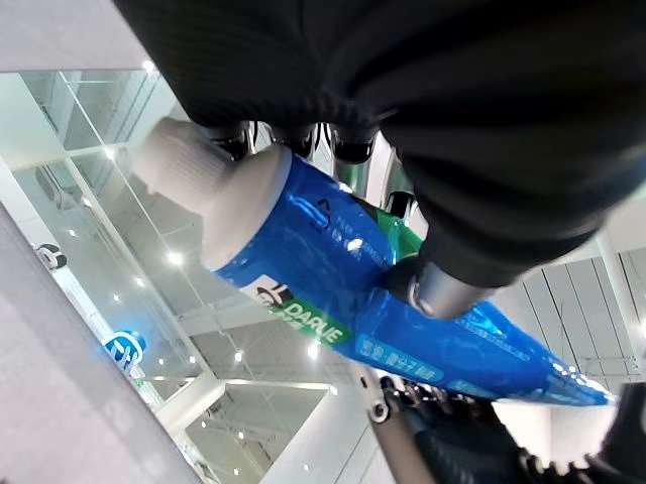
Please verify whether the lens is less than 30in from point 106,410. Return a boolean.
True
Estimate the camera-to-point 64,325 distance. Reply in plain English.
13.7in or so.
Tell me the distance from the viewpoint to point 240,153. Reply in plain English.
I'd say 3.7in.
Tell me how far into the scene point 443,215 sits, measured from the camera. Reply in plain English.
2.7in or so.
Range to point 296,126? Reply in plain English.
Roughly 3.5in from the viewpoint.
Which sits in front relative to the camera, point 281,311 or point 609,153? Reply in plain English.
That would be point 609,153.
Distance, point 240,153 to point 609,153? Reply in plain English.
It's about 3.4in.
